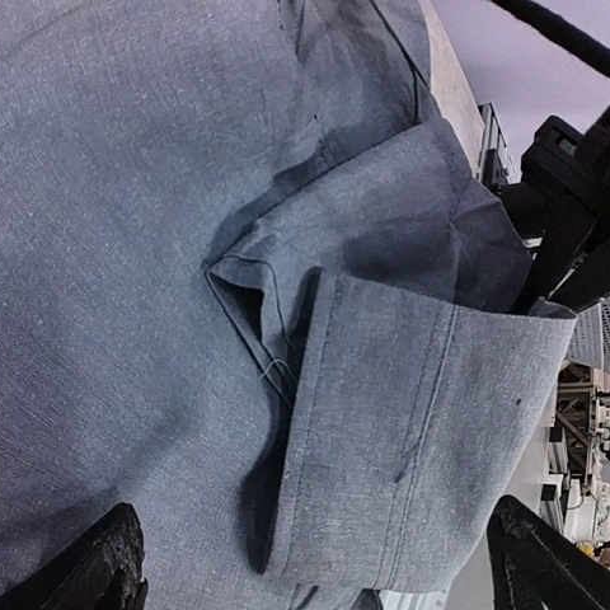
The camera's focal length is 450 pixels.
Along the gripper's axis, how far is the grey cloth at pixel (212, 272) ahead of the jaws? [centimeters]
6.3
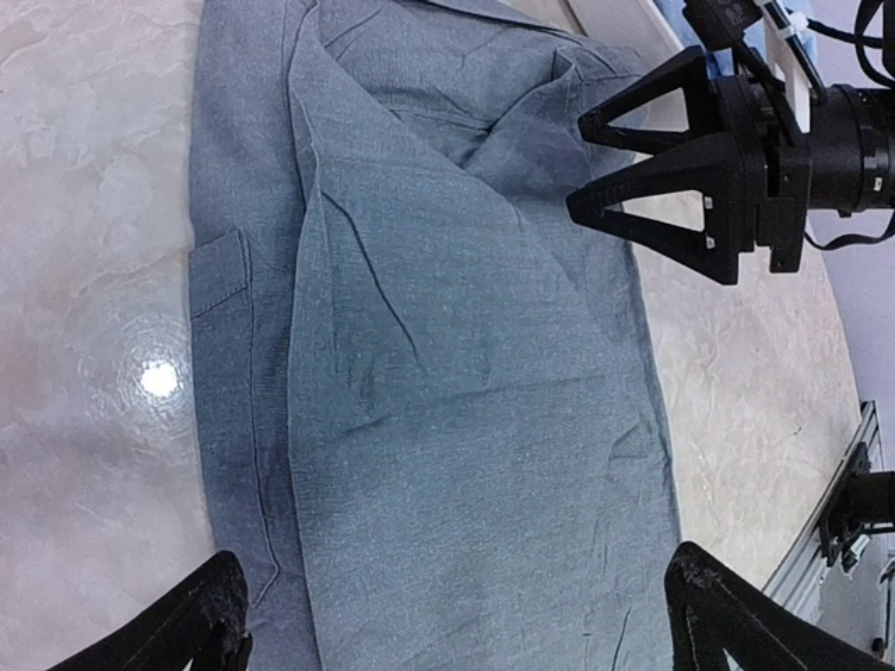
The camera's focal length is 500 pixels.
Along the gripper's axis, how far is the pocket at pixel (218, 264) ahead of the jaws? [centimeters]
12.0
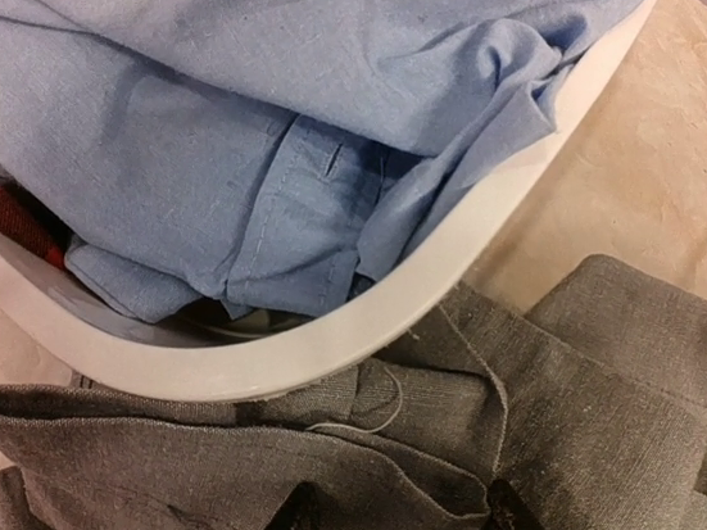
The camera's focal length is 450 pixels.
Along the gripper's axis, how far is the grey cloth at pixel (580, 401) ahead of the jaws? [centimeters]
1.9
